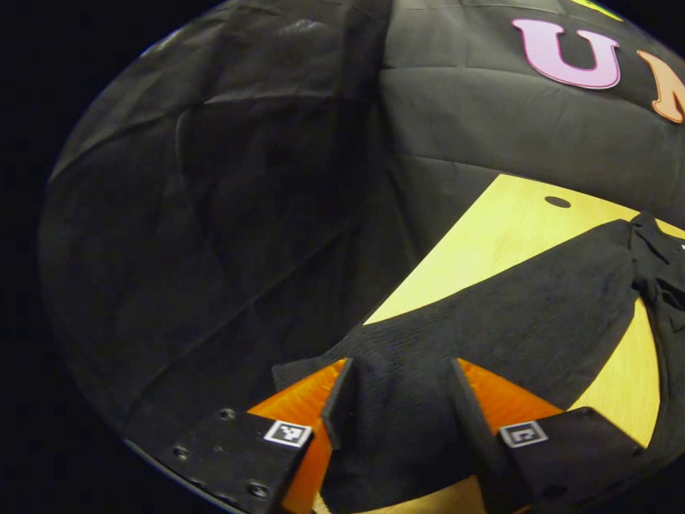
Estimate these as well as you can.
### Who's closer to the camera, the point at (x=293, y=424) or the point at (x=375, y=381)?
the point at (x=293, y=424)

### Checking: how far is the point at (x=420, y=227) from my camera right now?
32.7 inches

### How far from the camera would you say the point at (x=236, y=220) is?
14.3 inches

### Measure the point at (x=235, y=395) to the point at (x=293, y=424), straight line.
17.5 inches

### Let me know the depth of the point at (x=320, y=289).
23.0 inches

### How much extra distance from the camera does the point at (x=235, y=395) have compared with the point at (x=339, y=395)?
11.5 inches

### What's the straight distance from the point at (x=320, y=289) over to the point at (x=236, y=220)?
11.5 inches

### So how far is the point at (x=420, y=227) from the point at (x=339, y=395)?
31.7 inches

